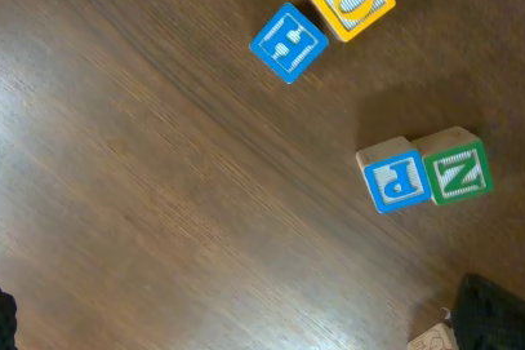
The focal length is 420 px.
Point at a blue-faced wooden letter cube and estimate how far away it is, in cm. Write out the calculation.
Location: (391, 164)
Edge pixels: (383, 142), (406, 205)
Span in pixels = sqrt((406 - 383)^2 + (205 - 142)^2) = 67 px
Actual span ≈ 3.8 cm
Distance = focal length * actual span / span in pixels = 420 * 3.8 / 67 = 23.8 cm
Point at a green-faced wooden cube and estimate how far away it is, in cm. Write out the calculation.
Location: (450, 150)
Edge pixels: (443, 130), (467, 197)
Span in pixels = sqrt((467 - 443)^2 + (197 - 130)^2) = 71 px
Actual span ≈ 4.0 cm
Distance = focal length * actual span / span in pixels = 420 * 4.0 / 71 = 23.7 cm
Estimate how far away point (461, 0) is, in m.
0.22
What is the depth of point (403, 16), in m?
0.23
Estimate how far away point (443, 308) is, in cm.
27.7
